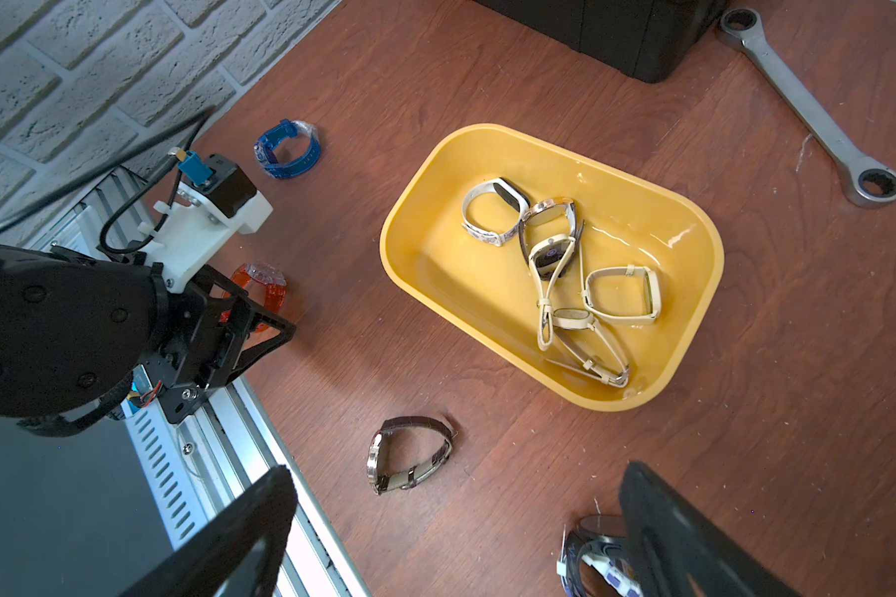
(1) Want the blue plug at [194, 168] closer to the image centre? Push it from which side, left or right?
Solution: Left
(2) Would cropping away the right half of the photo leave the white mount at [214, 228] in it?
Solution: Yes
